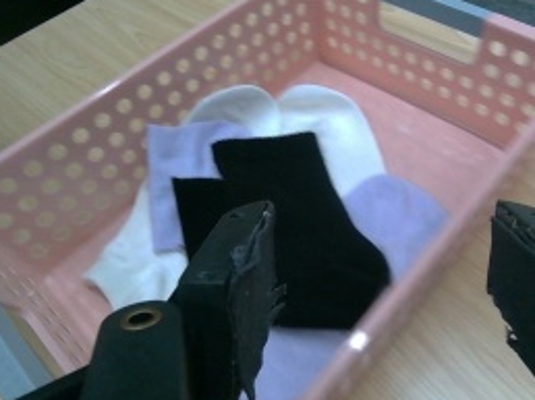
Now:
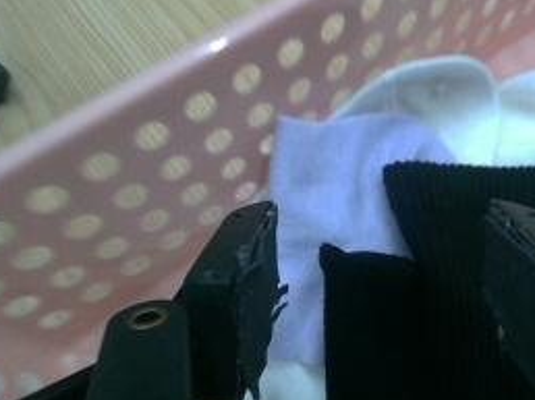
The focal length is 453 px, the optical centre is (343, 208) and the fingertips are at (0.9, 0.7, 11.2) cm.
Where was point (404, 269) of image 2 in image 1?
[219, 182]
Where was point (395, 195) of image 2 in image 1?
[216, 155]
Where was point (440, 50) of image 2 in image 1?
[234, 84]
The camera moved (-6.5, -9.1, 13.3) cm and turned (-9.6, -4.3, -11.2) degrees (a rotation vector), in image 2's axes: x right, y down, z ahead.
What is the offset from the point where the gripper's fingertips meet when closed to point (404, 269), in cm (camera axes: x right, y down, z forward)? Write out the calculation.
Same point in image 1: (219, 182)
Lens distortion: small
Corrected for the turn = (219, 182) rotated by (9.6, 4.3, 11.2) degrees = (267, 85)
Parallax in y = 85 - 269 = -184 px
Pixels from centre = 85 - 208 = -123 px
Depth = (focal length × move down - pixels from centre × move ahead) / parallax = (453 × (-9.1) - (-123) × 13.3) / (-184) = (-4122.3 - (-1635.9)) / (-184) = -2486.4 / (-184) = 13.5 cm
Right of the camera = (x - centre x) × depth / focal length = (404 - 343) × 13.5 / 453 = 1.8 cm
Down from the camera = (y - centre y) × depth / focal length = (269 - 208) × 13.5 / 453 = 1.8 cm
Offset = (right, down, depth) - fingertips = (1.8, 1.8, 13.5) - (0.9, 0.7, 11.2) = (0.9, 1.1, 2.3) cm
Between the fingers? no
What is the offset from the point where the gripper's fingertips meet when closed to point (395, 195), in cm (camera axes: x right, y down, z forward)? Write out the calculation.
Same point in image 1: (216, 155)
Lens distortion: small
Corrected for the turn = (216, 155) rotated by (9.6, 4.3, 11.2) degrees = (268, 57)
Parallax in y = 57 - 195 = -138 px
Pixels from centre = 57 - 208 = -151 px
Depth = (focal length × move down - pixels from centre × move ahead) / parallax = (453 × (-9.1) - (-151) × 13.3) / (-138) = (-4122.3 - (-2008.3)) / (-138) = -2114 / (-138) = 15.3 cm
Right of the camera = (x - centre x) × depth / focal length = (395 - 343) × 15.3 / 453 = 1.8 cm
Down from the camera = (y - centre y) × depth / focal length = (195 - 208) × 15.3 / 453 = -0.4 cm
Offset = (right, down, depth) - fingertips = (1.8, -0.4, 15.3) - (0.9, 0.7, 11.2) = (0.9, -1.1, 4.1) cm
Between the fingers? no
